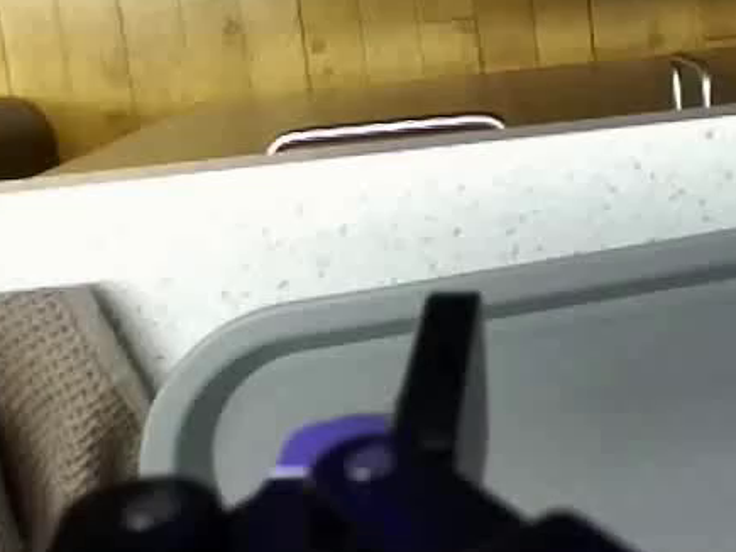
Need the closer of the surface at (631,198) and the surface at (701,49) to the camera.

surface at (631,198)

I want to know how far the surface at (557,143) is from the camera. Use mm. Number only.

410

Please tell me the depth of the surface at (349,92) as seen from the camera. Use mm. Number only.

1253

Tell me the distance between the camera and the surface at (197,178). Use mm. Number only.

422

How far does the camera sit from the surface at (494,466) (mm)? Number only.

431

